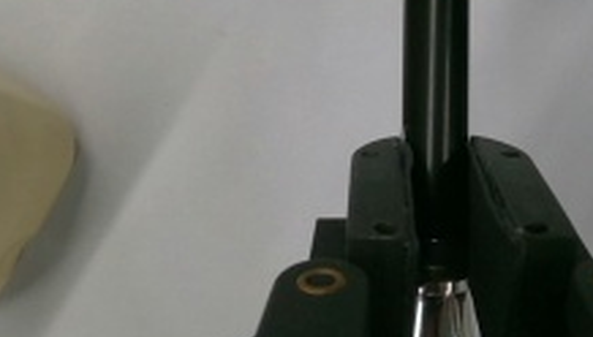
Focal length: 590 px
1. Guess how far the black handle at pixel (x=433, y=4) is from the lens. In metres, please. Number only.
0.084
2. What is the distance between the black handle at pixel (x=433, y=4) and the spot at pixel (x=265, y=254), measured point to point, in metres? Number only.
0.133
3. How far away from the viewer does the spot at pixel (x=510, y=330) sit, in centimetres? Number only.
7.1
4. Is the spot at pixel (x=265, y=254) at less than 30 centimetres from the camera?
Yes.
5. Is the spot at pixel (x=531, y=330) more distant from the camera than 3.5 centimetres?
Yes.
